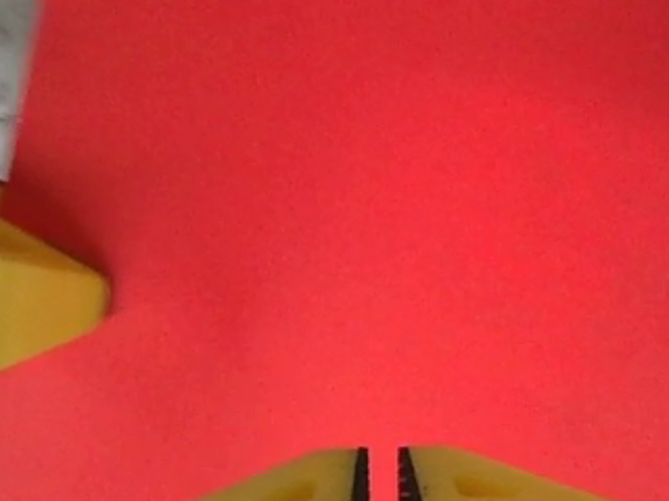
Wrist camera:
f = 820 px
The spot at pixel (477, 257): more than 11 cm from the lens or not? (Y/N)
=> Y
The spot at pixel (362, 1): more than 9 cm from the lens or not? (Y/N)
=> Y
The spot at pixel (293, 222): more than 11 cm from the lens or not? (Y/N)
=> Y
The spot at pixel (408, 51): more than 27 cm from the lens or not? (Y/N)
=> N
